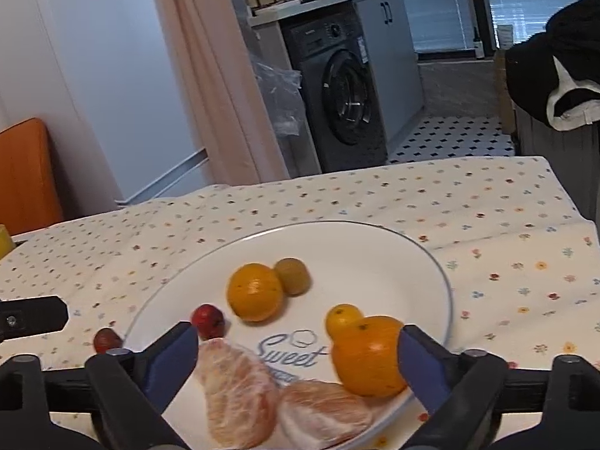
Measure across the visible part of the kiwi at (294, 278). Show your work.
Real size ≈ 2.9 cm
Edge pixels: (285, 258), (302, 294)
Size in the image = √((302 - 285)² + (294 - 258)²) = 40 px
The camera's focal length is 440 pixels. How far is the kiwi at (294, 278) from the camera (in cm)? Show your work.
Distance from the camera = focal length × real size / size in the image = 440 × 2.9 / 40 = 31.9 cm
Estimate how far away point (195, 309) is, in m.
0.30
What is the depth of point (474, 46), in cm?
238.2
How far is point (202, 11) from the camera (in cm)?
115.0
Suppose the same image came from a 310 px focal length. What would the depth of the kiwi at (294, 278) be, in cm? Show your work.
Distance from the camera = focal length × real size / size in the image = 310 × 2.9 / 40 = 22.5 cm
